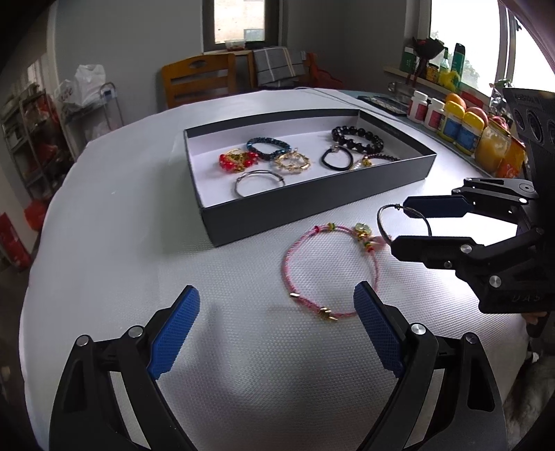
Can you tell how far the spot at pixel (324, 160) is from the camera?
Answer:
9.6 inches.
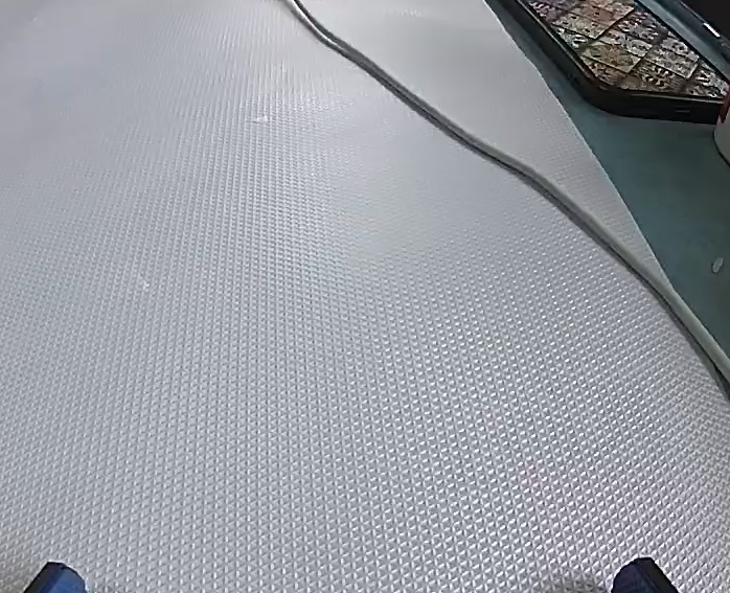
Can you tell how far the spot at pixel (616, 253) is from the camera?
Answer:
6.9 inches.
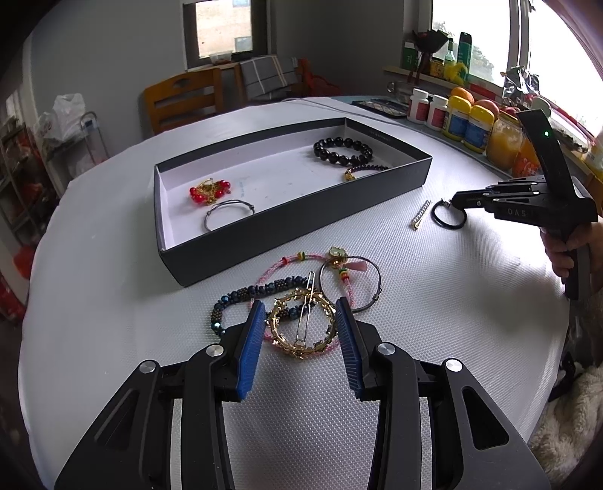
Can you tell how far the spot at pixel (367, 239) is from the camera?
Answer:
7.7 inches.
